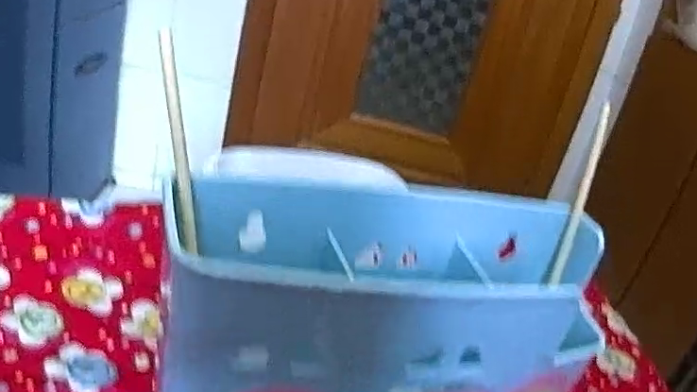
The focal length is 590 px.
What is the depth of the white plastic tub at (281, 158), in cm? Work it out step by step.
True size ≈ 11.7 cm
Edge pixels: (214, 159), (396, 172)
Apparent size = sqrt((396 - 214)^2 + (172 - 159)^2) = 182 px
Depth = focal length * true size / apparent size = 590 * 11.7 / 182 = 37.9 cm
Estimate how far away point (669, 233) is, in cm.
91.6
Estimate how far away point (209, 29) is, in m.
1.304
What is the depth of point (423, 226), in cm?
23.9
